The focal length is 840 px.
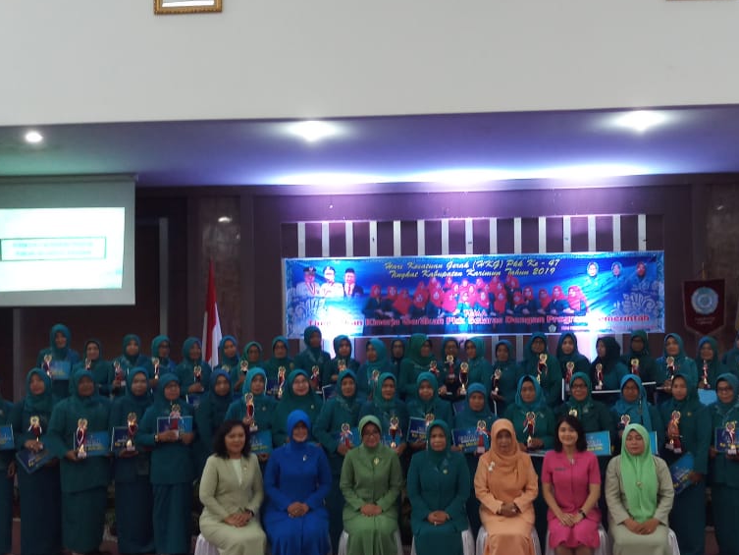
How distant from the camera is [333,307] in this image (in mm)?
9767

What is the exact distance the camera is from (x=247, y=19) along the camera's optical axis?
6.51 metres

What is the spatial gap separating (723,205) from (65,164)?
23.3 ft

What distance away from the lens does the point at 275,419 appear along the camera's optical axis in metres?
6.24

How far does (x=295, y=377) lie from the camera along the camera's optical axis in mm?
6211

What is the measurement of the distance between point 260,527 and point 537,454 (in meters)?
1.94

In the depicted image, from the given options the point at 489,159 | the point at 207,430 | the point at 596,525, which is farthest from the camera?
the point at 489,159

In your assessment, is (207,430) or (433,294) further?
(433,294)

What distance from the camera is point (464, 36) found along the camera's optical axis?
20.7 feet

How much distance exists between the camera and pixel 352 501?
546cm

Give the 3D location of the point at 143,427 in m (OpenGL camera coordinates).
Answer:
(-1.67, -1.12, -6.33)

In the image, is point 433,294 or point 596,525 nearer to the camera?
point 596,525

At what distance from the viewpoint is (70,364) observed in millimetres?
7590

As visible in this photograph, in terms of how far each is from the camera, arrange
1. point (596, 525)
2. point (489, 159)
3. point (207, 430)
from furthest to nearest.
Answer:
point (489, 159) > point (207, 430) > point (596, 525)

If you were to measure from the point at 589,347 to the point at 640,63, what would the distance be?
4038 millimetres

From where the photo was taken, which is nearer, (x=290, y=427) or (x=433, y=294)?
(x=290, y=427)

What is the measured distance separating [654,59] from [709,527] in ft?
12.2

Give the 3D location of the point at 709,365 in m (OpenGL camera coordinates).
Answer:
(2.91, -0.76, -7.06)

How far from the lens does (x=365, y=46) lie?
6.40 m

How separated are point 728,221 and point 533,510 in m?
5.54

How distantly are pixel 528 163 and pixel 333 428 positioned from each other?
3.98 m

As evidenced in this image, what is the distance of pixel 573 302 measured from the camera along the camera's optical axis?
30.9ft

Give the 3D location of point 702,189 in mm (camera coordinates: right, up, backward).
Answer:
(3806, 1012, -9493)
